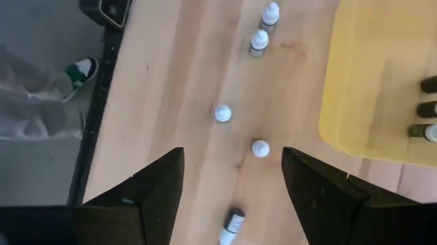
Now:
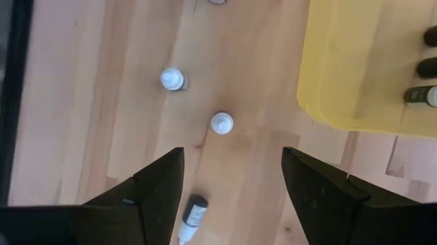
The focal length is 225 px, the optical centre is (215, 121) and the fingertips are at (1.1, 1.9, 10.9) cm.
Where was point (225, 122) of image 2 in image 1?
[264, 148]
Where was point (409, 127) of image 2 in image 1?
[414, 157]
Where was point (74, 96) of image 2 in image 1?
[141, 122]
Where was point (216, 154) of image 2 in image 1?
[253, 174]
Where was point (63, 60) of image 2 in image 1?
[135, 95]
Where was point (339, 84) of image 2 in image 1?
[354, 121]
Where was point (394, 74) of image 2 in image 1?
[398, 114]
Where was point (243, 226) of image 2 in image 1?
[274, 236]
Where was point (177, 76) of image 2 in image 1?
[228, 112]
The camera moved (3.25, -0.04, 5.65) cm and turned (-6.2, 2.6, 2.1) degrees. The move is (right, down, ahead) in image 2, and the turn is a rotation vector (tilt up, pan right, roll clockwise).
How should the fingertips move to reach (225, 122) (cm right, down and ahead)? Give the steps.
Same point in image 1: (264, 148)
Lens distortion: small
With the camera's turn undone = (264, 148) rotated by (6.2, -2.6, -2.1) degrees = (254, 122)
Shift in x = 254 − 225 = 29 px
Pixels from centre = 254 − 215 = 39 px
Depth = (focal length × move right − pixels from centre × move ahead) / shift = (225 × 3.25 − 39 × 5.65) / 29 = (731.25 − 220.35) / 29 = 510.9 / 29 = 17.6 cm
Right of the camera = (x − centre x) × depth / focal length = (225 − 215) × 17.6 / 225 = 0.8 cm
Down from the camera = (y − centre y) × depth / focal length = (122 − 121) × 17.6 / 225 = 0.1 cm
From the fingertips = (right, down, depth) − fingertips = (0.8, 0.1, 17.6) − (1.1, 1.9, 10.9) = (-0.3, -1.8, 6.7) cm
If I closed now, would that point be between the fingertips? no
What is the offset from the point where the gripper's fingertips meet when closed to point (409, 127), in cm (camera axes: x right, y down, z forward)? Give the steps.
Same point in image 1: (414, 157)
Lens distortion: small
With the camera's turn undone = (414, 157) rotated by (6.2, -2.6, -2.1) degrees = (395, 125)
Shift in x = 395 − 409 = -14 px
Pixels from centre = 395 − 215 = 180 px
Depth = (focal length × move right − pixels from centre × move ahead) / shift = (225 × 3.25 − 180 × 5.65) / (-14) = (731.25 − 1017) / (-14) = -285.75 / (-14) = 20.4 cm
Right of the camera ≈ 17.8 cm
Down from the camera ≈ 0.6 cm
From the fingertips = (right, down, depth) − fingertips = (17.8, 0.6, 20.4) − (1.1, 1.9, 10.9) = (16.7, -1.3, 9.5) cm
If I closed now, would that point be between the fingertips? no
